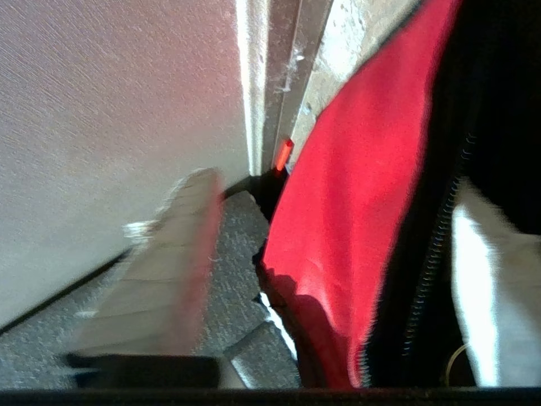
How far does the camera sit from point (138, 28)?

approximately 21.6 cm

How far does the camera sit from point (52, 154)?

approximately 28.1 cm

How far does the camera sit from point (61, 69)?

approximately 21.0 cm

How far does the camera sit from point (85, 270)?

approximately 68.3 cm

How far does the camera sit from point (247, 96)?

approximately 38.1 cm

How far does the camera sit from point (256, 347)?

approximately 72.3 cm

